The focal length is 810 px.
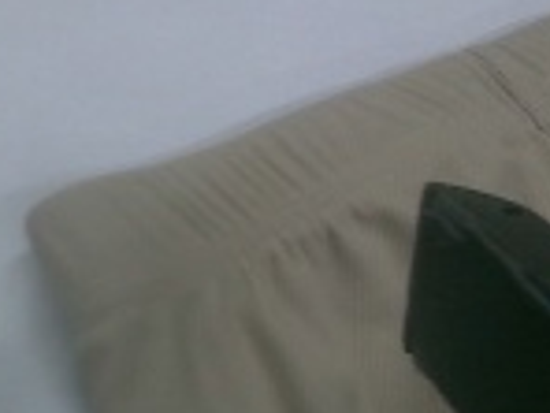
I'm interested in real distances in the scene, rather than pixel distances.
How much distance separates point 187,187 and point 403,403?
2.24 inches

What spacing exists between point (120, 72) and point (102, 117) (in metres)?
0.015

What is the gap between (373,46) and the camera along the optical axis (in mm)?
216

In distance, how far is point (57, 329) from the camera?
14.0cm

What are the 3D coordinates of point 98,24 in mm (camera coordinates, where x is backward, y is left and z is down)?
(-188, 42, -44)

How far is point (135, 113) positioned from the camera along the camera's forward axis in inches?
6.92

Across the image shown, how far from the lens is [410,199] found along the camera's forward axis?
180 mm

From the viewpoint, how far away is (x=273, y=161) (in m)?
0.178

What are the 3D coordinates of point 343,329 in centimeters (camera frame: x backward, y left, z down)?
(-15.8, -1.2, 2.3)

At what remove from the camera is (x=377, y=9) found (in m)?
0.227

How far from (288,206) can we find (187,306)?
3.4 cm

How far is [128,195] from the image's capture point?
0.525ft

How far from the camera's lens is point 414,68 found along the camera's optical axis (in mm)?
214

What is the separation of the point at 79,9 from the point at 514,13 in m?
0.125

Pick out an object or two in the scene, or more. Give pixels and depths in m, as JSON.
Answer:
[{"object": "pants", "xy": [332, 303], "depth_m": 0.160}]
